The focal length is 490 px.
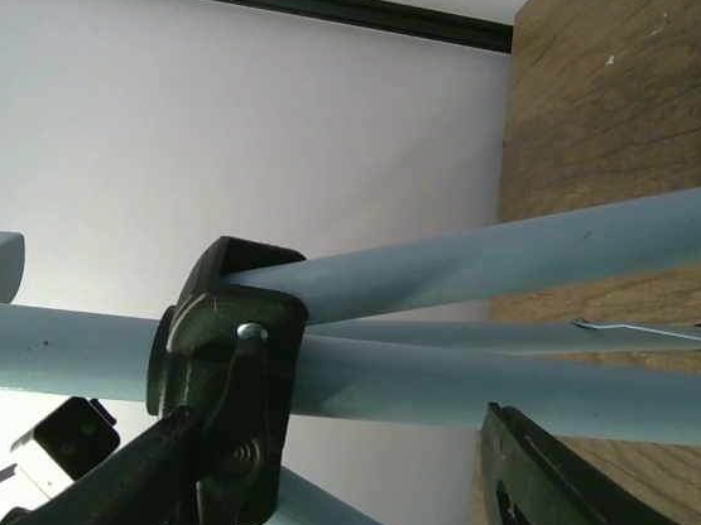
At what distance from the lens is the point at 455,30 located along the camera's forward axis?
0.712 meters

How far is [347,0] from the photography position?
684mm

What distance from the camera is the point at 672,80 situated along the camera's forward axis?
0.379m

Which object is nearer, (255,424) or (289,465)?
(255,424)

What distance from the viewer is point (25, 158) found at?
635mm

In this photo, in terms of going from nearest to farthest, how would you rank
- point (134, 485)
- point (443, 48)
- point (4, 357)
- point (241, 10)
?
point (134, 485), point (4, 357), point (241, 10), point (443, 48)

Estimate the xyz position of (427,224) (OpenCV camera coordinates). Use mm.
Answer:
(111, -56, 716)

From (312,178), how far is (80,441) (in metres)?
0.480

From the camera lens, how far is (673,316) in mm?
353

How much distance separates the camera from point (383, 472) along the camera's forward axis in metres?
0.695

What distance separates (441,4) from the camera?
0.684 m

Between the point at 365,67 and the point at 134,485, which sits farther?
the point at 365,67

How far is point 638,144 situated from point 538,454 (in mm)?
416

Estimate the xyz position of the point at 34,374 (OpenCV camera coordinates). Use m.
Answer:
(-0.067, 0.024, 0.103)

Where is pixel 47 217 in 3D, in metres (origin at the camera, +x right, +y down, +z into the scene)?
(-0.401, -0.059, 0.637)

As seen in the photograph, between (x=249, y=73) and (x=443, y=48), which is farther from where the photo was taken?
(x=443, y=48)

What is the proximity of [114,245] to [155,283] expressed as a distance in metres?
0.075

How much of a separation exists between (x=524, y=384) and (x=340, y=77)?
0.661m

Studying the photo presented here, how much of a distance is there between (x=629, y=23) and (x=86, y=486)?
0.527 metres

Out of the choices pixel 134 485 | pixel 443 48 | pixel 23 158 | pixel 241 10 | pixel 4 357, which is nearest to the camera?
pixel 134 485

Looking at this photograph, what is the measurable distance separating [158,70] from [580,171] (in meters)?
0.550

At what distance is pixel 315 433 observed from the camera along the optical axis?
682 millimetres

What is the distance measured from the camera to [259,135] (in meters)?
0.683
